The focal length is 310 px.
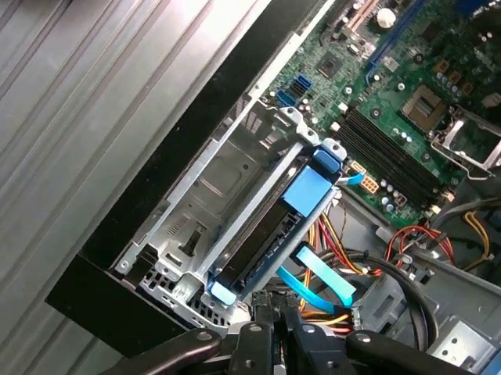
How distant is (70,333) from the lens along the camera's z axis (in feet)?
1.142

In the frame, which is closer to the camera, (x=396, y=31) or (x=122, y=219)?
(x=122, y=219)

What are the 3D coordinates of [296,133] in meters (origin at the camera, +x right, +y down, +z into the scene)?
(0.029, -0.036, 0.195)

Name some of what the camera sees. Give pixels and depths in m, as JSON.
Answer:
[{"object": "disk", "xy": [262, 234], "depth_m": 0.198}]

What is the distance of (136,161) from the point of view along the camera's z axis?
0.339 metres

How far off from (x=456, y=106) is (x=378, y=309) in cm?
23.4

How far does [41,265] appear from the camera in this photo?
1.116ft

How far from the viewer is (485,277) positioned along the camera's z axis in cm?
35.5

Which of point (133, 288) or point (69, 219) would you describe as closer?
point (133, 288)

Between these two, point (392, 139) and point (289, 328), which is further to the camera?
point (392, 139)

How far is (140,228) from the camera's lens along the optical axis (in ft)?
0.569

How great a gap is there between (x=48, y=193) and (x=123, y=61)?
165mm

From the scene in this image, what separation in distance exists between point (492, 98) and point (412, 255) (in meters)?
0.190

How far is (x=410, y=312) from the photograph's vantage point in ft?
0.846

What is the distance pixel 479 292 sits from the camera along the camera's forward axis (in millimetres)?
238

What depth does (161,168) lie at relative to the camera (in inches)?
6.71

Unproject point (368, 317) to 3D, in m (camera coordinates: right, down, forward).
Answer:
(0.118, 0.125, 0.305)

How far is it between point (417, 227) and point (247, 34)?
26.5 centimetres
